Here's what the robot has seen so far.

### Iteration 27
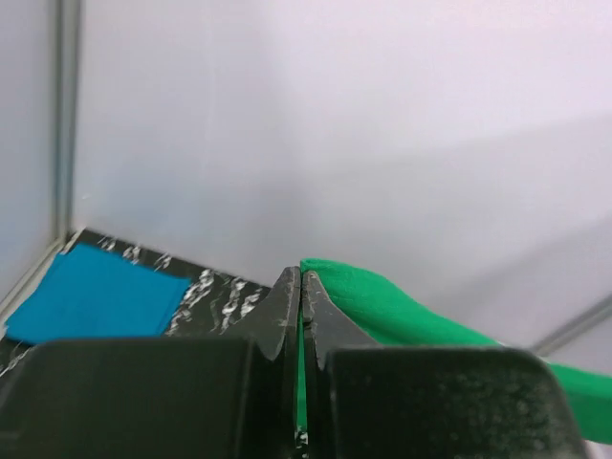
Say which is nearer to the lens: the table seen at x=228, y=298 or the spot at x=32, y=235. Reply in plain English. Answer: The spot at x=32, y=235 is closer to the camera.
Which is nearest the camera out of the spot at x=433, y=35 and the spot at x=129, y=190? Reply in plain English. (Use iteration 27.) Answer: The closer one is the spot at x=433, y=35.
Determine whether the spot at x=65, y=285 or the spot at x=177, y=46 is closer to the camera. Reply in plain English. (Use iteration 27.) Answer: That's the spot at x=177, y=46.

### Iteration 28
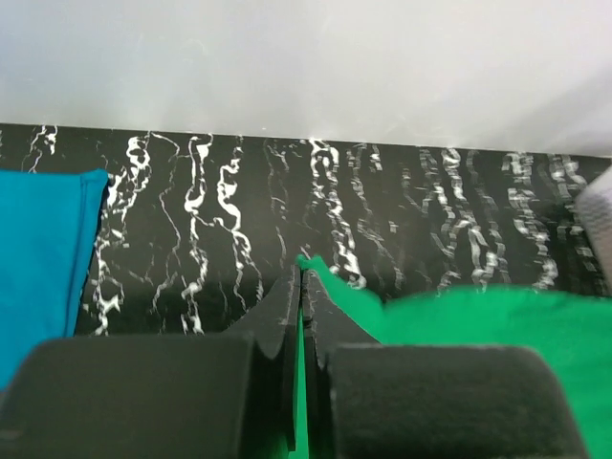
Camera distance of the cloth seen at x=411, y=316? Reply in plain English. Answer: Its depth is about 339 millimetres.
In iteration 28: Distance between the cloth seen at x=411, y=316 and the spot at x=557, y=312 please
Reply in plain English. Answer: Around 139 millimetres, point to point.
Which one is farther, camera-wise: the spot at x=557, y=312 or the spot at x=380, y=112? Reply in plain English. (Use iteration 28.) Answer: The spot at x=380, y=112 is the farther one.
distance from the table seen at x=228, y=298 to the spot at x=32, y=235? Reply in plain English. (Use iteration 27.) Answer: Around 375 millimetres.
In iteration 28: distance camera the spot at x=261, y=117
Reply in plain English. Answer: I'd estimate 460 millimetres.
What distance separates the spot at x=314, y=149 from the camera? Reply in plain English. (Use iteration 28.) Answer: Roughly 516 millimetres.
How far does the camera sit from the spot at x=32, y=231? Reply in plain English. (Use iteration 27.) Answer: The depth is 639 millimetres.
